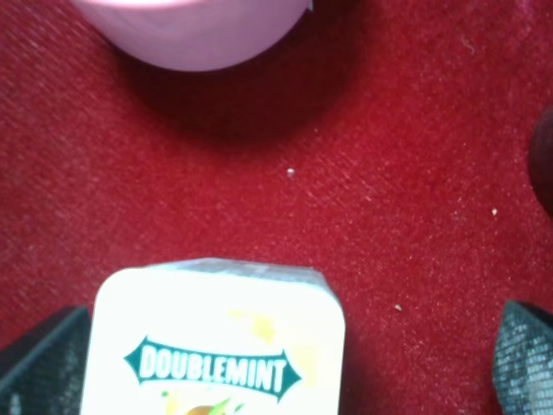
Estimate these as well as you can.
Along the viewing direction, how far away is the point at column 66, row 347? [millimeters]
113 mm

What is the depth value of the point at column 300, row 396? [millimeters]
83 mm

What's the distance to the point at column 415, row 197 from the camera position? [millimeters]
162 mm

